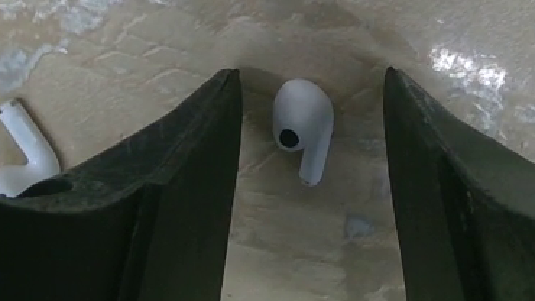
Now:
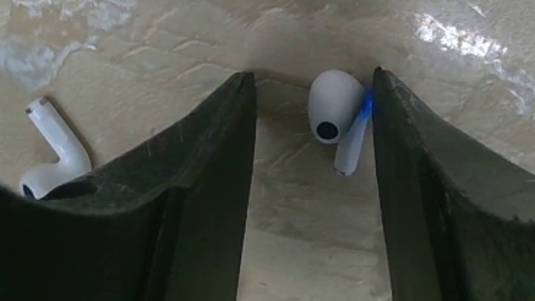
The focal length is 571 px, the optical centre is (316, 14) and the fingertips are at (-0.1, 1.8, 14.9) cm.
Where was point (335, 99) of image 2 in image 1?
[299, 109]
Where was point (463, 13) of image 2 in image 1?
[427, 26]
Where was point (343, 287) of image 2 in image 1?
out of view
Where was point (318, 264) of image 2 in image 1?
[284, 276]
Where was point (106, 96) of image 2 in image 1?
[76, 99]
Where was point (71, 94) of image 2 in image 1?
[42, 97]
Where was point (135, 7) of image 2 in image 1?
[106, 12]
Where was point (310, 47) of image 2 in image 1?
[276, 55]
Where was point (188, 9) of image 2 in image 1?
[158, 15]
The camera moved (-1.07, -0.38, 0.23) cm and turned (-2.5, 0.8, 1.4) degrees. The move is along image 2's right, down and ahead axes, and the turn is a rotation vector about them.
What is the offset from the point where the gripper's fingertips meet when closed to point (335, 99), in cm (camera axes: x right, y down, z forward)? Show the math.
Match in image 1: (299, 109)
Lens distortion: small
Corrected for the turn = (299, 109) rotated by (2.5, -0.8, -1.4) degrees = (293, 84)
Disparity in x = 293 - 335 = -42 px
Pixels from centre = 293 - 316 = -23 px
Depth = (focal length · move right - pixels from centre · move ahead) / disparity = (571 · (-1.07) - (-23) · 0.23) / (-42) = (-610.97 - (-5.29)) / (-42) = -605.68 / (-42) = 14.4 cm
Right of the camera = (x - centre x) · depth / focal length = (335 - 316) · 14.4 / 571 = 0.5 cm
Down from the camera = (y - centre y) · depth / focal length = (99 - 14) · 14.4 / 571 = 2.1 cm
From the fingertips = (right, down, depth) - fingertips = (0.5, 2.1, 14.4) - (-0.1, 1.8, 14.9) = (0.6, 0.3, -0.5) cm
Would closing now pinch that exact spot? yes
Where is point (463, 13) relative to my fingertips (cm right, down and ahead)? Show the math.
Match in image 1: (427, 26)
Lens distortion: small
Corrected for the turn = (427, 26) rotated by (2.5, -0.8, -1.4) degrees = (419, -2)
Disparity in x = 419 - 463 = -44 px
Pixels from centre = 419 - 316 = 103 px
Depth = (focal length · move right - pixels from centre · move ahead) / disparity = (571 · (-1.07) - 103 · 0.23) / (-44) = (-610.97 - 23.69) / (-44) = -634.66 / (-44) = 14.4 cm
Right of the camera = (x - centre x) · depth / focal length = (463 - 316) · 14.4 / 571 = 3.7 cm
Down from the camera = (y - centre y) · depth / focal length = (13 - 14) · 14.4 / 571 = 0.0 cm
From the fingertips = (right, down, depth) - fingertips = (3.7, 0.0, 14.4) - (-0.1, 1.8, 14.9) = (3.8, -1.8, -0.5) cm
Would closing now pinch that exact spot? maybe
